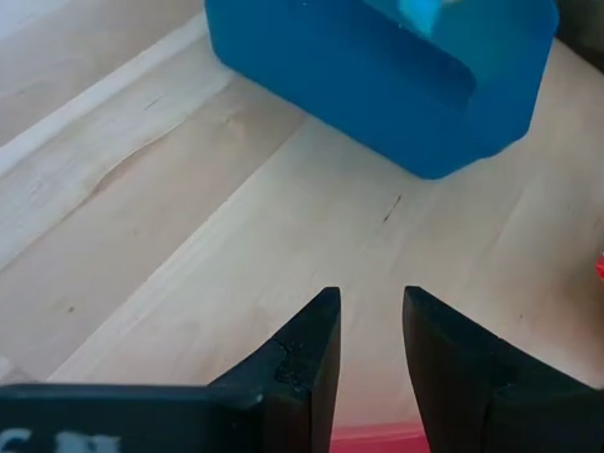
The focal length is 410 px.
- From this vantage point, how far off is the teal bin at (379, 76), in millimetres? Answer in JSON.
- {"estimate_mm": 193}
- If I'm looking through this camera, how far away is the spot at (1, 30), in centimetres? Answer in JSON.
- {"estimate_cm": 22.3}
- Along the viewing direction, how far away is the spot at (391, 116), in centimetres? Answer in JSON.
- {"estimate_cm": 21.6}
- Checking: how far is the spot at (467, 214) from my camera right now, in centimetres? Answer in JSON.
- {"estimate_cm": 25.3}
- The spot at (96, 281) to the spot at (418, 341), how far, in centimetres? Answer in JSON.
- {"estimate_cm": 16.1}
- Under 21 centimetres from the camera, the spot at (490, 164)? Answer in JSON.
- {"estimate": false}
